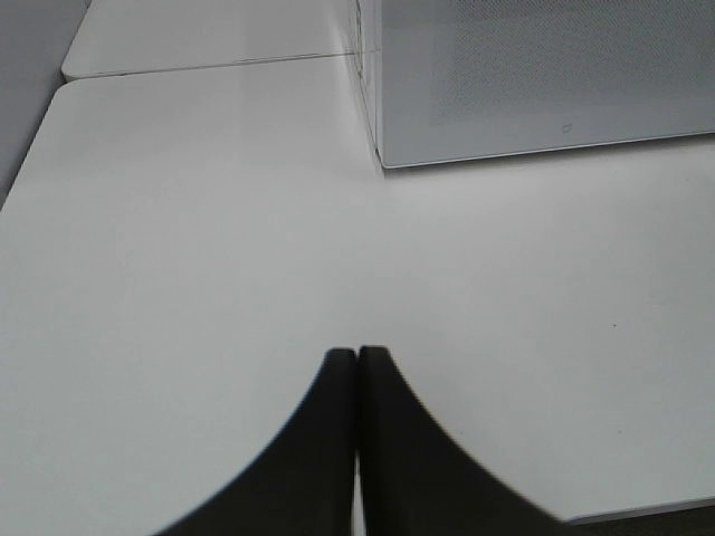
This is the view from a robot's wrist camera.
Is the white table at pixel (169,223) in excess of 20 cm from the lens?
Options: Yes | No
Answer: Yes
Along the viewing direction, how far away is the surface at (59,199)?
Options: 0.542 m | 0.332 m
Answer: 0.542 m
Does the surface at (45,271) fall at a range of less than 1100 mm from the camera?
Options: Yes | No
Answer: Yes
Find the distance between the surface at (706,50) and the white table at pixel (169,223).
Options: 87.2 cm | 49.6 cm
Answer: 49.6 cm
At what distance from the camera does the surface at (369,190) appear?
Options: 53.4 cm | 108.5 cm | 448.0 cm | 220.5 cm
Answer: 53.4 cm
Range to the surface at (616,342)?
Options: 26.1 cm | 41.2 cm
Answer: 41.2 cm
